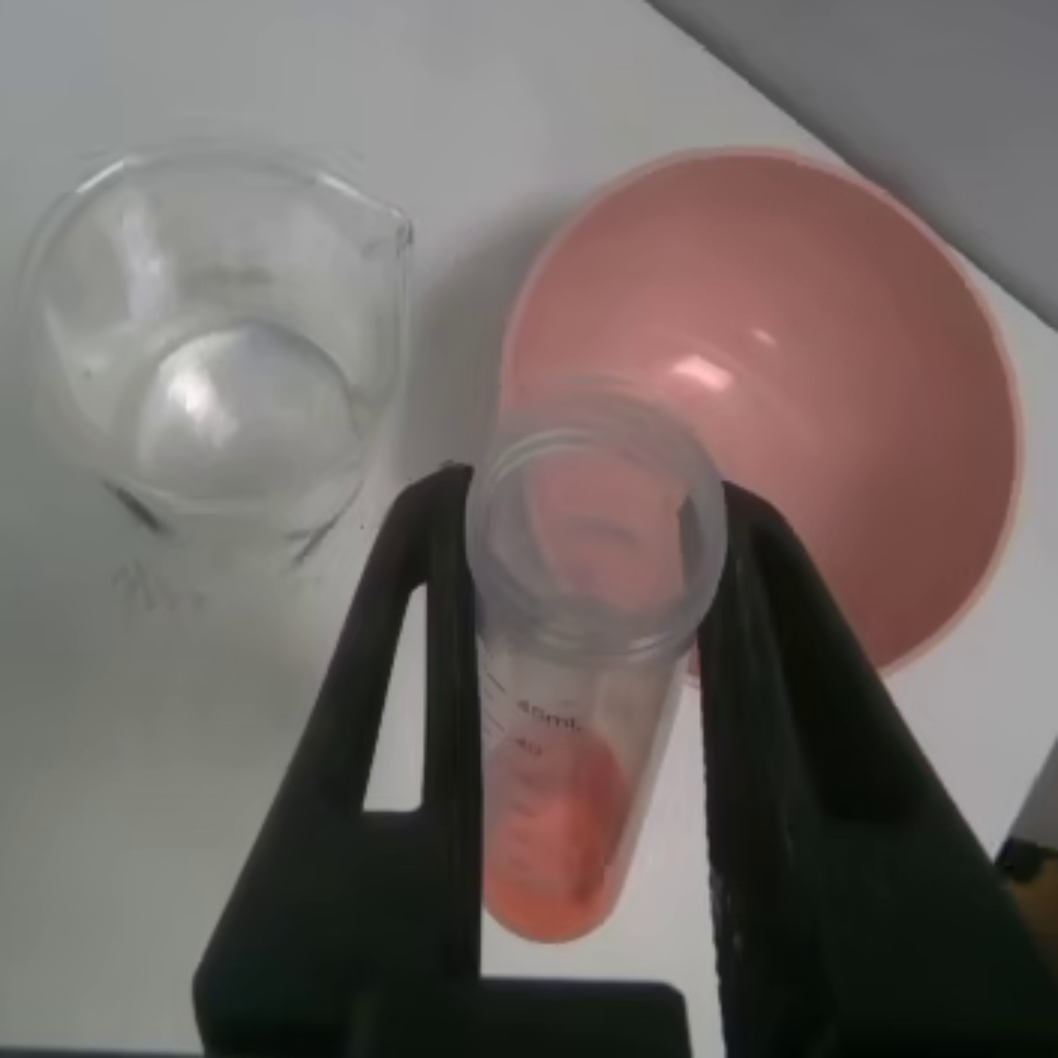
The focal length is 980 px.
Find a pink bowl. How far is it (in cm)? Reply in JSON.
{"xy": [743, 284], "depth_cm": 30.4}
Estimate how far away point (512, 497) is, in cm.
11.0
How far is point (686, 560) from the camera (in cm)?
10.8
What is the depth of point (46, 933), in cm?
27.3
